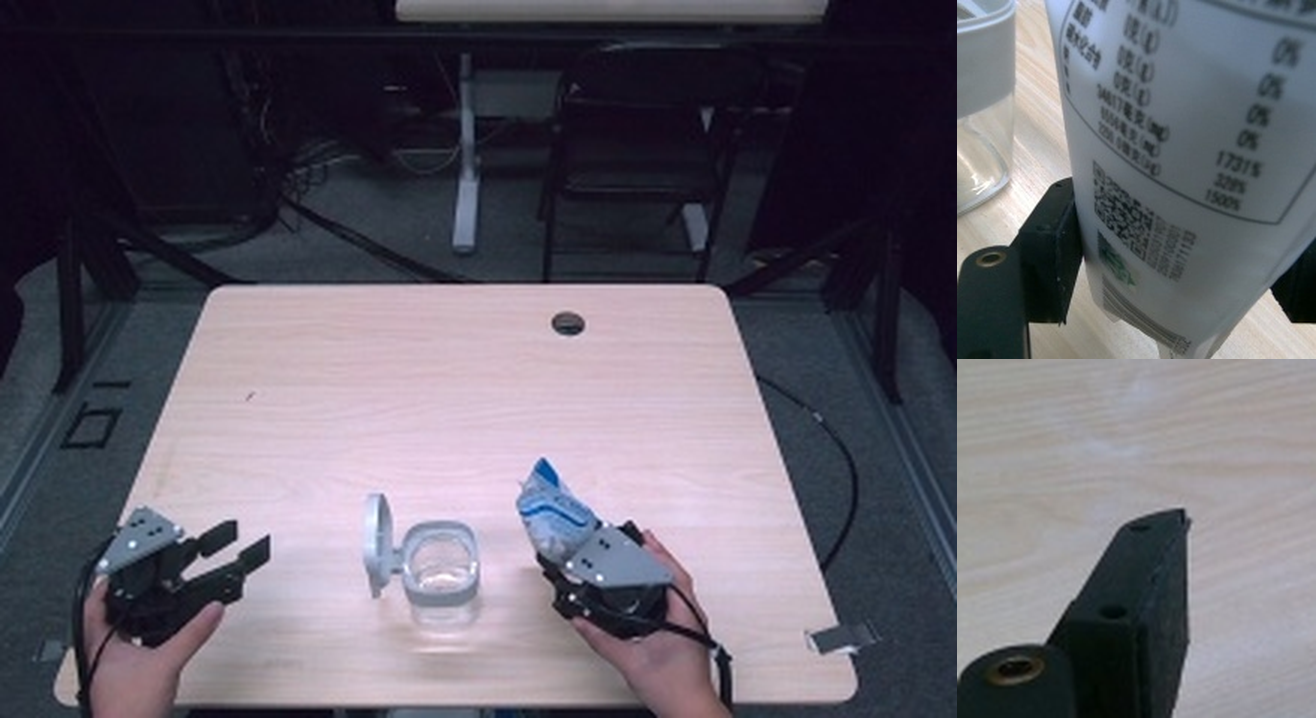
(1) which of the surface at 1248,501 and the surface at 1096,369 does the camera see from farther away
Solution: The surface at 1096,369
(2) Is the surface at 1308,653 less than 50cm out from the lens?
Solution: Yep
(3) Where along the depth axis is the surface at 1000,668, counting from the camera in cm?
Solution: 7.9cm
(4) The surface at 1164,471 vs the surface at 1215,596: how much deeper into the scene is the first in cm?
Solution: 3.9cm
(5) How far away from the viewer does the surface at 1269,536 sit in cm?
Solution: 24.7cm
(6) What's the distance between the surface at 1248,501 and the surface at 1164,471 in cm?
Solution: 3.6cm
